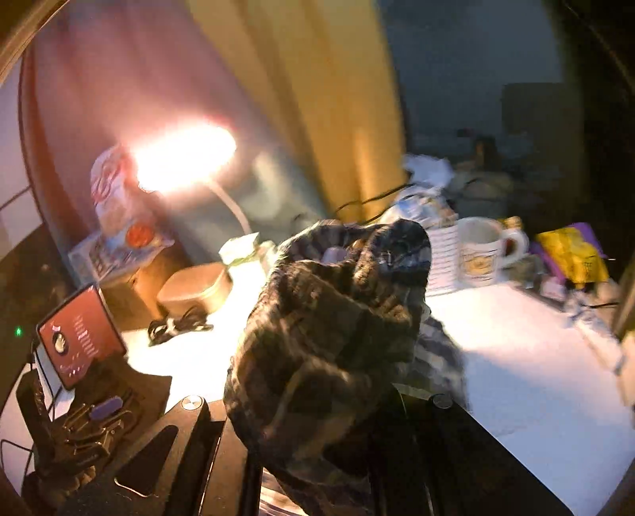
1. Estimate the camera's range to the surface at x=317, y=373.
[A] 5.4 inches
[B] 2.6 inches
[B] 2.6 inches
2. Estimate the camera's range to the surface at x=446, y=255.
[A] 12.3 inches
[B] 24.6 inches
[A] 12.3 inches
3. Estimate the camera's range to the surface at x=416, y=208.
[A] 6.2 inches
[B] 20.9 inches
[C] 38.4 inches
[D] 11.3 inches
[D] 11.3 inches
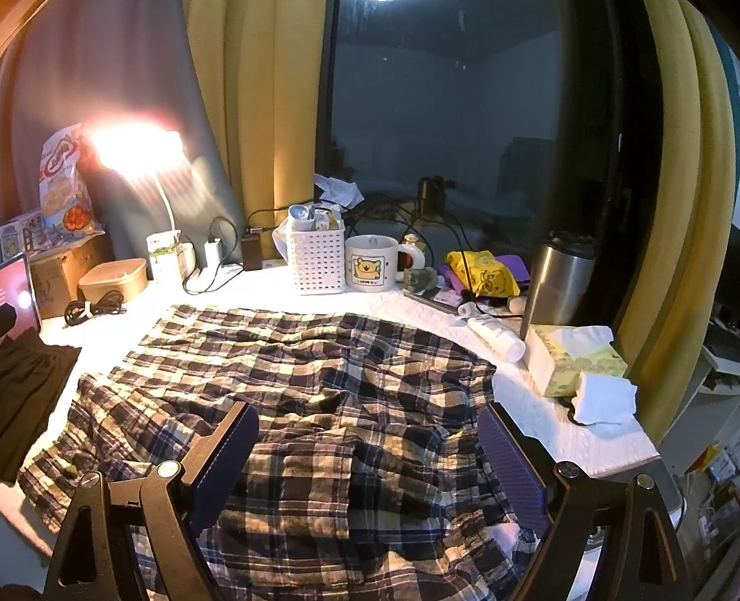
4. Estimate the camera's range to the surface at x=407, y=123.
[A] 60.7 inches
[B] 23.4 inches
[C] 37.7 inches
[B] 23.4 inches
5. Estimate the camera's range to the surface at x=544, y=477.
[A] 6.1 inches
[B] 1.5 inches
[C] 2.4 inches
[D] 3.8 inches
[C] 2.4 inches
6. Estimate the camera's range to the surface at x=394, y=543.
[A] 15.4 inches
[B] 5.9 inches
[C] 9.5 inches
[B] 5.9 inches
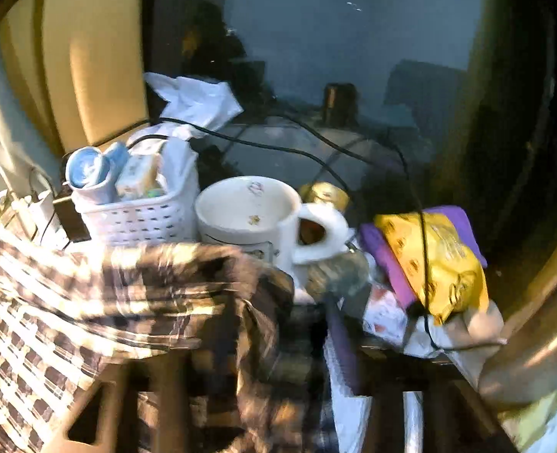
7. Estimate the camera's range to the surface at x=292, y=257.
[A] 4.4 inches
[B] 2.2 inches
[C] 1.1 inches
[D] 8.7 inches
[D] 8.7 inches
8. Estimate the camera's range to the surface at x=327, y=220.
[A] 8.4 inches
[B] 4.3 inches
[A] 8.4 inches
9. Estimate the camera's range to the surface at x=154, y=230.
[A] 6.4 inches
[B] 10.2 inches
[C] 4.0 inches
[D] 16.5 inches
[A] 6.4 inches
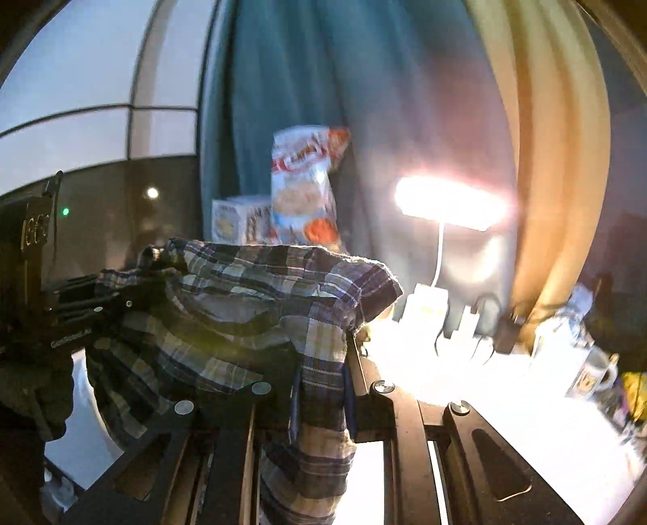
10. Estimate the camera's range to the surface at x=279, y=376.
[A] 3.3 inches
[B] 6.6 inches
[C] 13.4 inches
[A] 3.3 inches
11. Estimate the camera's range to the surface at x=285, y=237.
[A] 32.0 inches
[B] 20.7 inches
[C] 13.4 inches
[B] 20.7 inches
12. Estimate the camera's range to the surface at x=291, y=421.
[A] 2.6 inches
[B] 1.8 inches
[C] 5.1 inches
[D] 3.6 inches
[A] 2.6 inches
